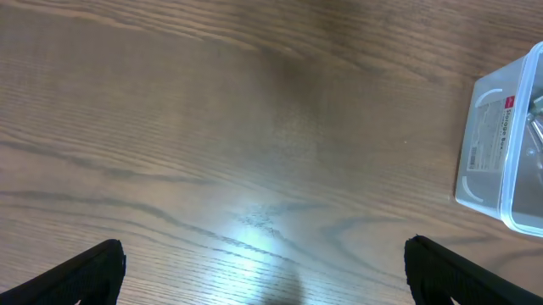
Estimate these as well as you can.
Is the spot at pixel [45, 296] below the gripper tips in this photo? yes
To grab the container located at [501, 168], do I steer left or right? right
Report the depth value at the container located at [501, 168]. 10.3in
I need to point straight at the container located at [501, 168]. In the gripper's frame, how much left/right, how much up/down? right 8.7in, then down 2.2in
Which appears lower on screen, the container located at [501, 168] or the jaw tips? the jaw tips
